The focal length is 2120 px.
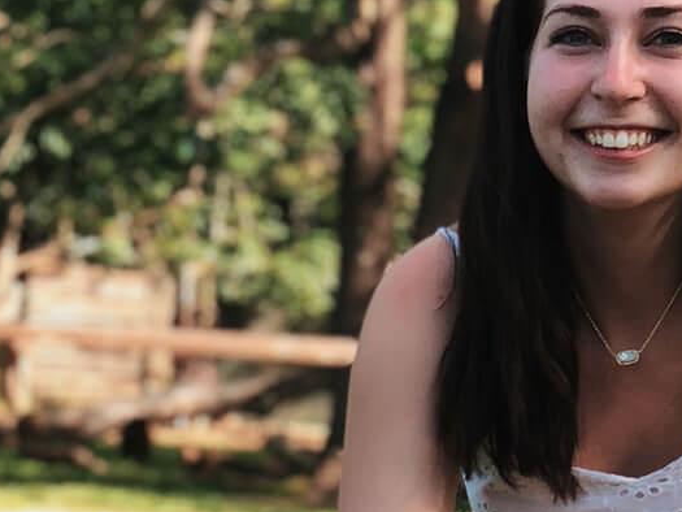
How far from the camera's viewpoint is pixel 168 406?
19526mm

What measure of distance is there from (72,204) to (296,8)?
260 cm

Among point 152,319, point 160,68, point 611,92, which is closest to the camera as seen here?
point 611,92

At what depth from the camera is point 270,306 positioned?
24.3 meters

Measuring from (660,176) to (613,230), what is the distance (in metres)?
0.20

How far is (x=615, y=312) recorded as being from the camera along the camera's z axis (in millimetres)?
3148

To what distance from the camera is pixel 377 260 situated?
17486mm

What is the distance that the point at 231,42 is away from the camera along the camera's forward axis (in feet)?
60.5

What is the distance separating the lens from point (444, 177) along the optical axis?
14.9 meters

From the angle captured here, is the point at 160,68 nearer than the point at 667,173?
No

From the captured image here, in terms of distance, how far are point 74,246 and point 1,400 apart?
696cm

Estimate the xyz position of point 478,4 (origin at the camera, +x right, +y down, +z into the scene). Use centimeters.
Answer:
(90, -164, 1385)

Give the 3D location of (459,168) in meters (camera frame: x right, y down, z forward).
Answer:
(0.83, -0.62, 14.91)

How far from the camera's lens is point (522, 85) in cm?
305

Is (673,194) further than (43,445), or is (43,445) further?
(43,445)

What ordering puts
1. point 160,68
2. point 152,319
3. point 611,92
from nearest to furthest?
point 611,92 < point 160,68 < point 152,319

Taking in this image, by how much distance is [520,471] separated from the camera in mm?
3036

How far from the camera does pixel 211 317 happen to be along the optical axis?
27410 millimetres

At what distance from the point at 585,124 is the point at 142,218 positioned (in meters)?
16.3

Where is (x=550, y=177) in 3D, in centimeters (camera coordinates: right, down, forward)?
(30, -11, 308)

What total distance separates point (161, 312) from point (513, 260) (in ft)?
79.0

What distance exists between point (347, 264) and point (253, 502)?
211 centimetres

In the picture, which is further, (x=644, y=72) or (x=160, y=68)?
(x=160, y=68)
